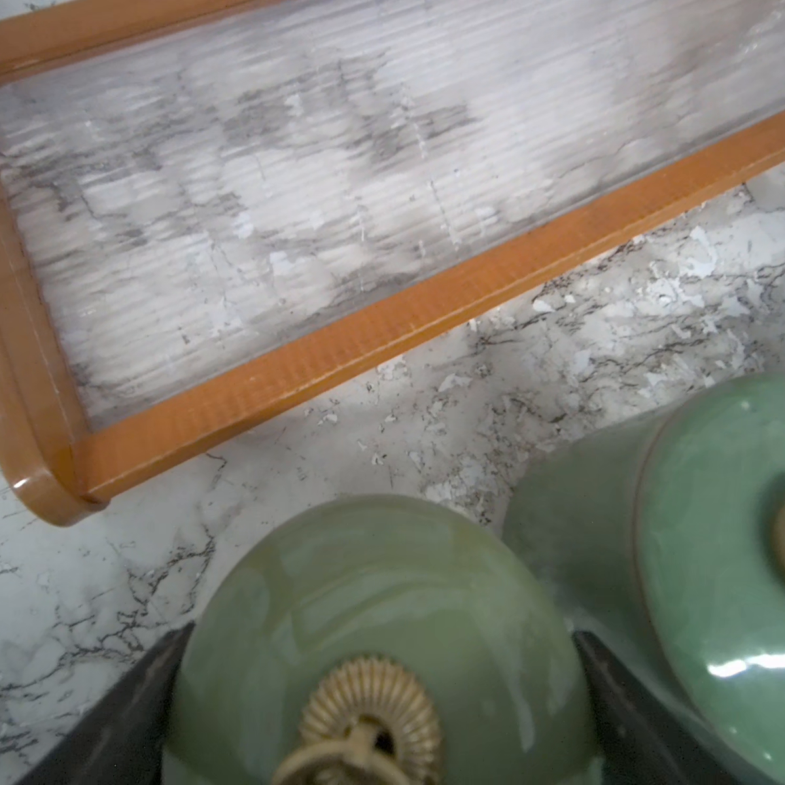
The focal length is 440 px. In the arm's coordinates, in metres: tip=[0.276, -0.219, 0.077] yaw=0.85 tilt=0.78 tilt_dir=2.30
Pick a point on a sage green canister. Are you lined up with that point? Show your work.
Sage green canister: pixel (314, 704)
Going straight down, the gripper lands at: (371, 648)
Offset right in the image ≈ -0.012 m
Offset up in the image ≈ -0.001 m
Image right, in the arm's axes = (cos(yaw), sin(yaw)) = (cos(0.85), sin(0.85)) = (0.660, 0.751)
Image up, in the arm's axes = (-sin(yaw), cos(yaw)) = (-0.751, 0.660)
Move = offset right × image right + offset up × image up = -0.012 × (0.660, 0.751) + (-0.001) × (-0.751, 0.660) = (-0.007, -0.010) m
Goal = tip + move = (0.276, -0.219) + (-0.007, -0.010) = (0.269, -0.229) m
Distance to move = √((-0.007)² + (-0.010)²) = 0.012 m
Lined up (within 0.02 m)? 0.012 < 0.02, so yes
